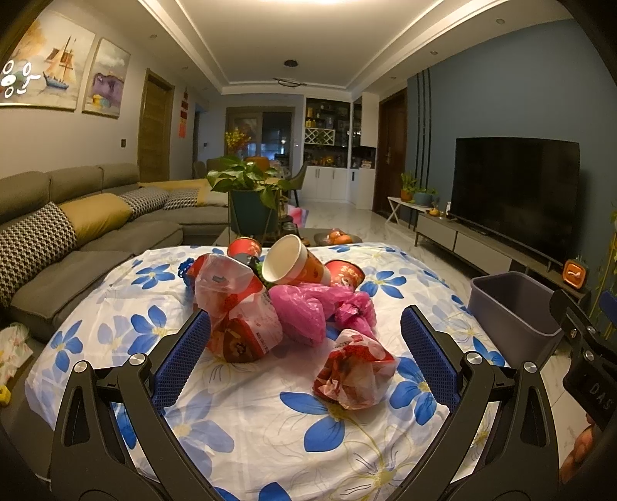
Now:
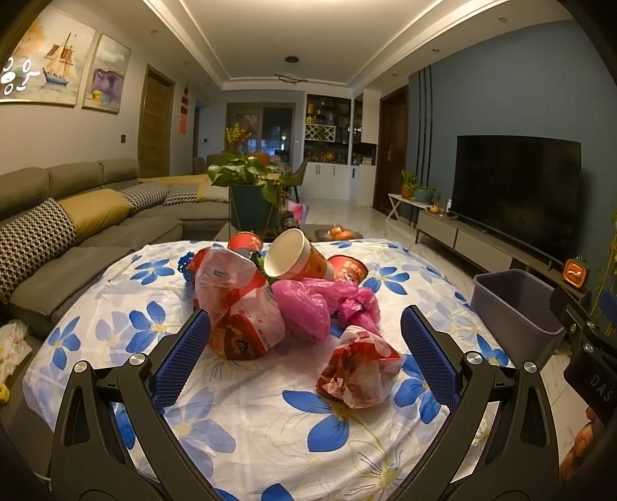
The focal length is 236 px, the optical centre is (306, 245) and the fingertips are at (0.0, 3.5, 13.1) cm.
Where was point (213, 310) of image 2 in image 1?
[212, 315]
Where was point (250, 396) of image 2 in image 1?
[248, 397]
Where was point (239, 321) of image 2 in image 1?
[237, 325]
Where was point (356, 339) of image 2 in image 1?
[351, 342]
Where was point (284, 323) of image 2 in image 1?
[281, 327]
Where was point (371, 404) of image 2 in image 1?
[366, 405]
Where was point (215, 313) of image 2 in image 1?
[214, 317]
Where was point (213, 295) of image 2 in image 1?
[211, 299]
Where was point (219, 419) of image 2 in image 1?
[218, 420]
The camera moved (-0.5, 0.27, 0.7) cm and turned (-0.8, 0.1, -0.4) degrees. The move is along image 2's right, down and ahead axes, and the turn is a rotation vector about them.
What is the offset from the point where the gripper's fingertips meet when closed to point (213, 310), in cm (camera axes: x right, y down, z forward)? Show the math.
Same point in image 1: (212, 315)
Lens distortion: small
Corrected for the turn = (212, 315) rotated by (0.8, -0.1, 0.4) degrees = (211, 311)
Parallax in x = 211 - 213 = -2 px, too small to triangulate
Depth ≈ 21.8 cm
Right of the camera ≈ -9.4 cm
Down from the camera ≈ 6.6 cm
Offset = (right, down, depth) - fingertips = (-9.4, 6.6, 21.8) - (0.0, 3.5, 13.1) = (-9.4, 3.1, 8.7) cm
Between the fingers? no
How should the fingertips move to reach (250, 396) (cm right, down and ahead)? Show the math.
Same point in image 1: (248, 397)
Lens distortion: too large to triangulate
Depth ≈ 20.4 cm
Right of the camera ≈ -5.9 cm
Down from the camera ≈ 15.7 cm
Offset = (right, down, depth) - fingertips = (-5.9, 15.7, 20.4) - (0.0, 3.5, 13.1) = (-5.9, 12.2, 7.3) cm
Between the fingers? no
